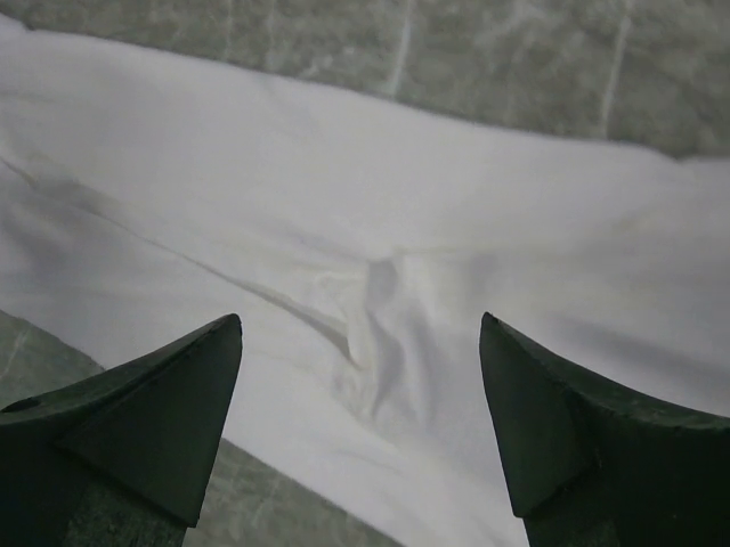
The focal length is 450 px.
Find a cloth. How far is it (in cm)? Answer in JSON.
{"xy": [180, 190], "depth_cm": 31.3}
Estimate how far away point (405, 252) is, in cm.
25.4
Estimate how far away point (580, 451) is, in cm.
7.5
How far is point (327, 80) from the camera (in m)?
0.263
